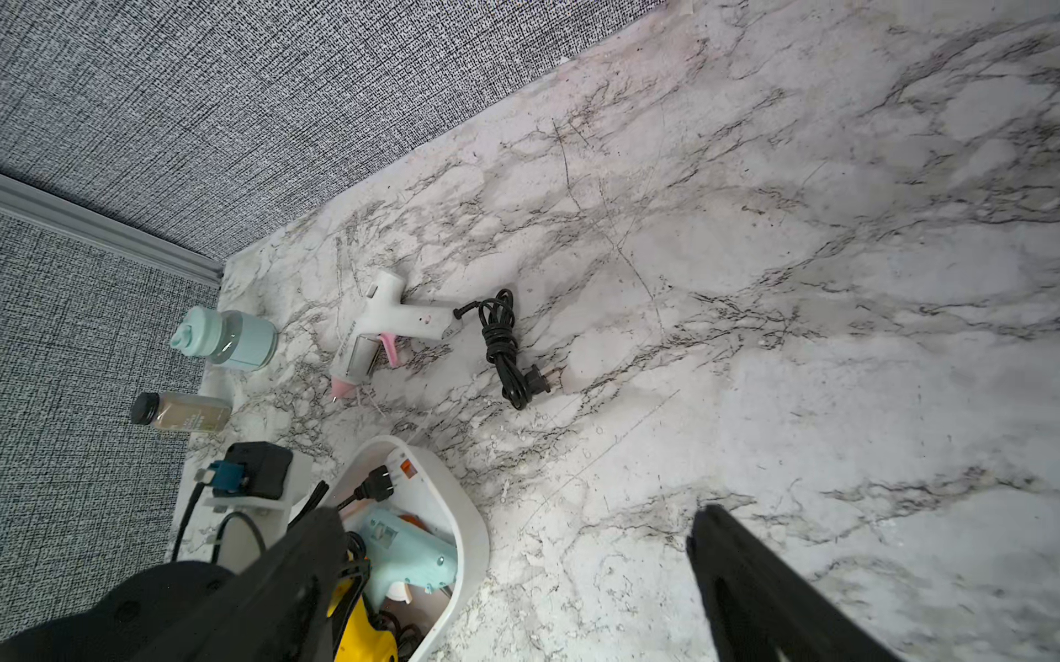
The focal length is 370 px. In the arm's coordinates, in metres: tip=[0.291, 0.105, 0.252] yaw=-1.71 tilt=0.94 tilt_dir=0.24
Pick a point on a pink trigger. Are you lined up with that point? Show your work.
Pink trigger: at (388, 338)
Where the gripper would land if lowered vertically: (653, 500)
Gap right in the image ≈ -0.281 m
Gap up in the image ≈ 0.160 m
Image right, in the arm's axes = (cos(yaw), sin(yaw)) = (cos(-1.71), sin(-1.71)) = (-0.139, -0.990)
Image up, in the arm's axes = (-sin(yaw), cos(yaw)) = (0.990, -0.139)
Move = gap right × image right + gap up × image up = -0.281 × (-0.139, -0.990) + 0.160 × (0.990, -0.139) = (0.197, 0.256) m
Goal = tip + move = (0.291, 0.105) + (0.197, 0.256) = (0.488, 0.361) m
Distance to move = √(0.197² + 0.256²) = 0.323 m
Lined up (within 0.02 m)? 0.323 ≥ 0.02, so no
